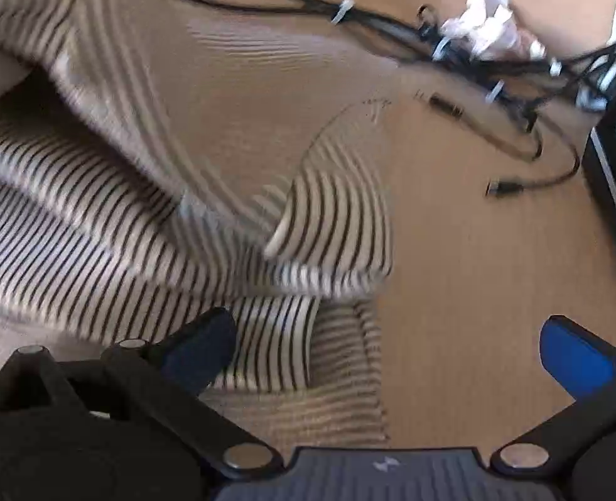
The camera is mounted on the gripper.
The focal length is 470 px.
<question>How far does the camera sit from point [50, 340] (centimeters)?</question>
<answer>Maybe 13.5 cm.</answer>
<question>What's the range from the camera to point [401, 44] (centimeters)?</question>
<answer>That's 29.4 cm.</answer>
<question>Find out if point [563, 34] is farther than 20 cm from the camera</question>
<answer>yes</answer>
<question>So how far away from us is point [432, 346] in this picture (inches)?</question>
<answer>Somewhere near 7.2 in.</answer>
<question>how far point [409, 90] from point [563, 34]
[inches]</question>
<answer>About 5.5 in apart.</answer>
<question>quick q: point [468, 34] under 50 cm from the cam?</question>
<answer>yes</answer>
